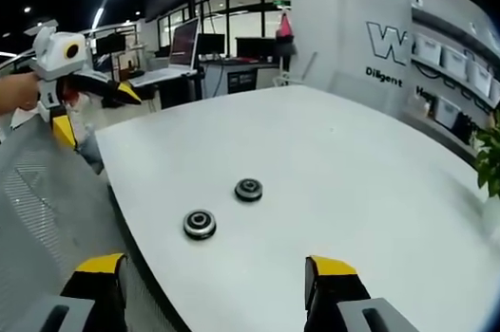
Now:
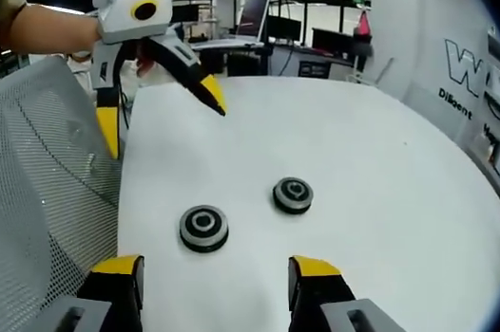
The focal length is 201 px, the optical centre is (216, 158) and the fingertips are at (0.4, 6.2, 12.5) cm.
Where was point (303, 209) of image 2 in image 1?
[258, 196]
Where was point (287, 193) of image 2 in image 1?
[244, 189]
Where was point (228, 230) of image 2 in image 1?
[215, 222]
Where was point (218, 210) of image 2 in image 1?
[205, 210]
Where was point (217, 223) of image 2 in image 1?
[207, 219]
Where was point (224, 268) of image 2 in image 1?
[218, 250]
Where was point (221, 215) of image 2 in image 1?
[208, 214]
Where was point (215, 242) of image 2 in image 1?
[209, 231]
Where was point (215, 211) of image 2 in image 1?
[204, 211]
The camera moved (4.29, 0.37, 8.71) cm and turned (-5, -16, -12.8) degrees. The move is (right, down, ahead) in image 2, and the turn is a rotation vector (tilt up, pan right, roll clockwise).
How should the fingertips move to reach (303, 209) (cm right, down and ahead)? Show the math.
Match in image 1: (258, 196)
Lens distortion: too large to triangulate
Depth ≈ 18.4 cm
Right of the camera ≈ 8.8 cm
Down from the camera ≈ 5.1 cm
From the fingertips = (right, down, depth) - fingertips = (8.8, 5.1, 18.4) - (0.4, 6.2, 12.5) = (8.4, -1.1, 5.9) cm
Between the fingers? no
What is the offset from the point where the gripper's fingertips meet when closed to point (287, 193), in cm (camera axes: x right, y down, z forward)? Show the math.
Match in image 1: (244, 189)
Lens distortion: too large to triangulate
Depth ≈ 19.1 cm
Right of the camera ≈ 7.1 cm
Down from the camera ≈ 3.6 cm
From the fingertips = (right, down, depth) - fingertips = (7.1, 3.6, 19.1) - (0.4, 6.2, 12.5) = (6.7, -2.6, 6.6) cm
Between the fingers? no
